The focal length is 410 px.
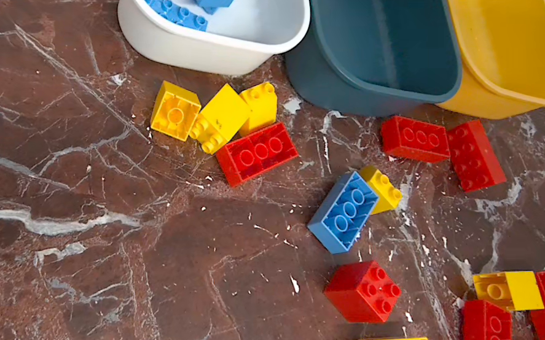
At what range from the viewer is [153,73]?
344mm

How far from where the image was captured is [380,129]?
0.475 metres

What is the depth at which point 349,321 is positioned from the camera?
1.256ft

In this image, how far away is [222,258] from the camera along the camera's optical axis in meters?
0.335

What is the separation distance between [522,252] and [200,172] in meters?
0.374

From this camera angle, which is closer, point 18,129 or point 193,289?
point 18,129

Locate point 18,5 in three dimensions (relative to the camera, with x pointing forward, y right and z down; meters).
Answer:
(0.290, -0.203, -0.126)

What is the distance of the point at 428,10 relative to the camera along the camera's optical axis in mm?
485

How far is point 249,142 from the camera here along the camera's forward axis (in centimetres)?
36.2

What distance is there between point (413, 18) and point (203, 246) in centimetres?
33.2

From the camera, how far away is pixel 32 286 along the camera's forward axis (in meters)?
0.247

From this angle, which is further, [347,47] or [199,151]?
[347,47]

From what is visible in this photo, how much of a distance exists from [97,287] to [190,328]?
0.246 ft

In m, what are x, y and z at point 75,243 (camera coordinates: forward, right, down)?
(0.270, -0.139, 0.050)

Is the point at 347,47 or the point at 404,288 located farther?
the point at 347,47

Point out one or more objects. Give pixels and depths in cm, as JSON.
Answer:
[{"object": "yellow tub", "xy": [501, 29], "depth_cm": 61.3}, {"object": "small yellow brick", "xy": [383, 189], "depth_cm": 41.2}, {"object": "red square", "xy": [364, 293], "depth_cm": 35.1}, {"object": "yellow block", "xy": [501, 294], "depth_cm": 46.4}]

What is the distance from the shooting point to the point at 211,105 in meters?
0.330

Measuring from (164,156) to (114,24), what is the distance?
0.119m
